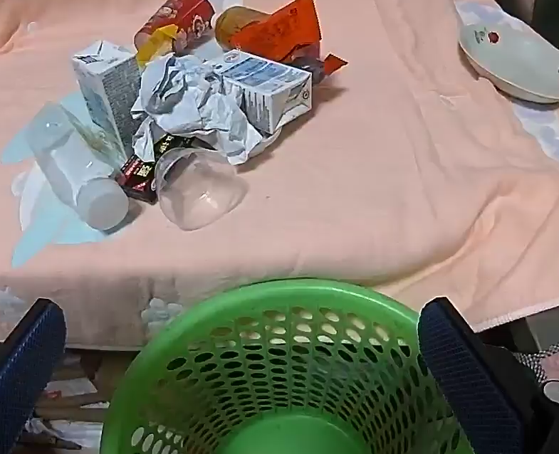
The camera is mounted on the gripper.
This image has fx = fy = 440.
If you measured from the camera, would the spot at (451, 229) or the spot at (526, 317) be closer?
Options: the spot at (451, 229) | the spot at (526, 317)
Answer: the spot at (526, 317)
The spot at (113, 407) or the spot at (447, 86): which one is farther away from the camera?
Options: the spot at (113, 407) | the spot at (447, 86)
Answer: the spot at (447, 86)
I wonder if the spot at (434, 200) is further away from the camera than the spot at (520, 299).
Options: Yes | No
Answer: Yes
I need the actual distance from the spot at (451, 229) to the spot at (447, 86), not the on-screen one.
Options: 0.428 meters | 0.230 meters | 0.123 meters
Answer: 0.230 meters
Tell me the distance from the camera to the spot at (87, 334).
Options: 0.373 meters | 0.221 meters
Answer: 0.373 meters
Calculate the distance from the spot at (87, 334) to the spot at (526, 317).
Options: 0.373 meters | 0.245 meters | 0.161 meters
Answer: 0.373 meters
